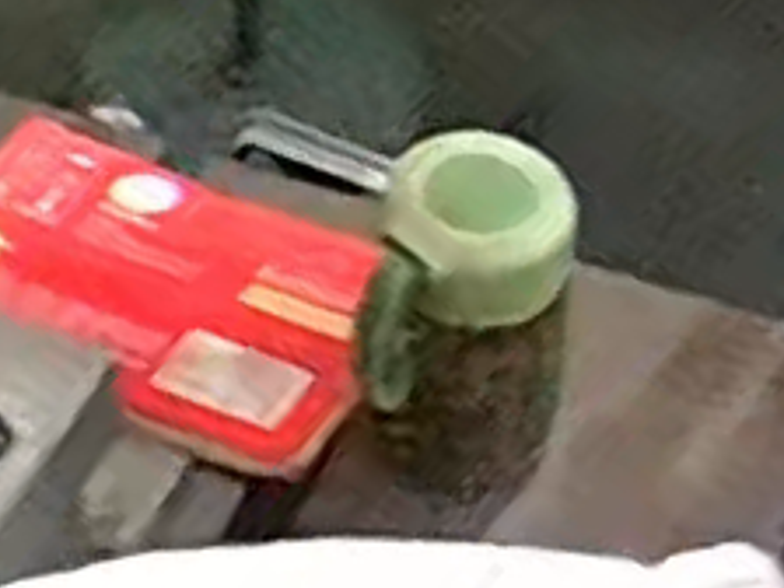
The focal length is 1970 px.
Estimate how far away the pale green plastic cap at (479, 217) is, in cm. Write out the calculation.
Opposite edges: (379, 224), (578, 224)
Actual size ~ 6.8 cm
Size in pixels = 578 - 379 = 199 px
Distance from the camera = focal length * actual size / size in pixels = 1970 * 6.8 / 199 = 67.3 cm
